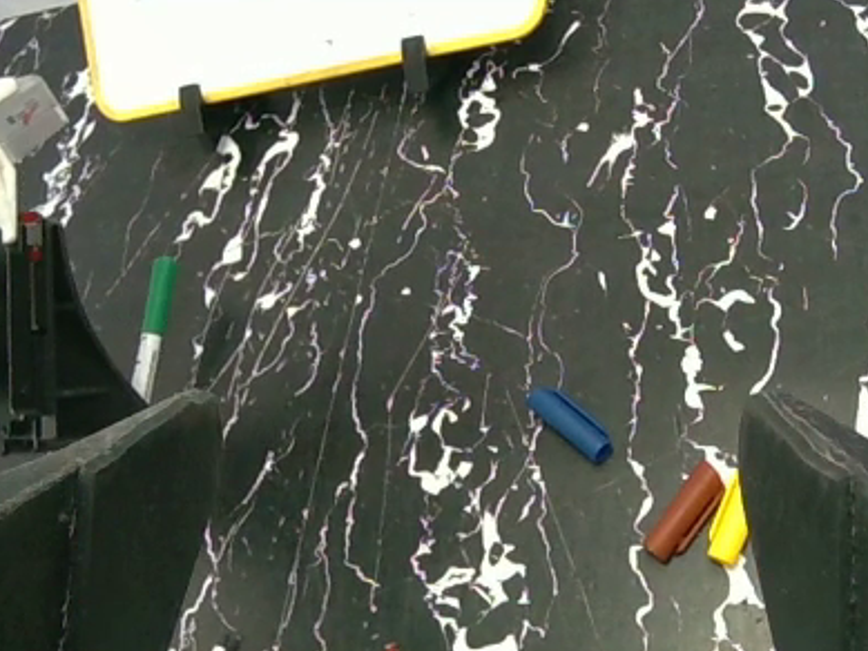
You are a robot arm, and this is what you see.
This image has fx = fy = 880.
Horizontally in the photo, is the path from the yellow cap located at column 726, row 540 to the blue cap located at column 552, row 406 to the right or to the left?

left

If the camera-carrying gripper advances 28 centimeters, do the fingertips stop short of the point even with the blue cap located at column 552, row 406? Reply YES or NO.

NO.

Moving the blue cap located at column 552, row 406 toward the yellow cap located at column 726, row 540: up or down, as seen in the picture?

down

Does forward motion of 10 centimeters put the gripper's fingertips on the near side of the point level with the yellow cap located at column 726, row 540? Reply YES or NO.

NO.

